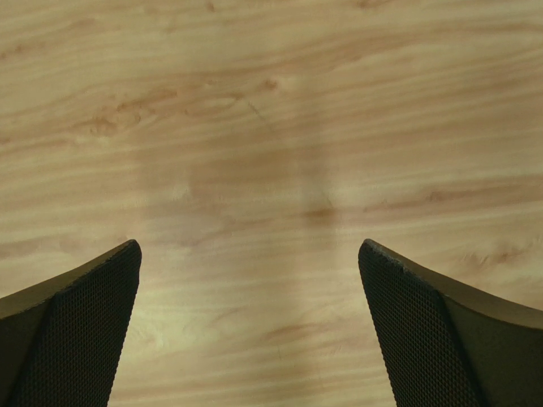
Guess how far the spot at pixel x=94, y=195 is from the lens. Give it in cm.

I'd estimate 31.0 centimetres.

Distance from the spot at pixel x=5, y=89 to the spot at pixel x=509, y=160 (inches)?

Roughly 16.9 inches in a straight line.

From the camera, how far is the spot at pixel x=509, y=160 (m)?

About 0.291 metres from the camera.

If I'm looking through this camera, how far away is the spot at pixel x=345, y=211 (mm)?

299 millimetres.

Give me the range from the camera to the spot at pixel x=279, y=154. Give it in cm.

Estimated at 30.1 centimetres.

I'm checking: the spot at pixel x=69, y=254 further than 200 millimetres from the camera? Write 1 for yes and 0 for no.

1

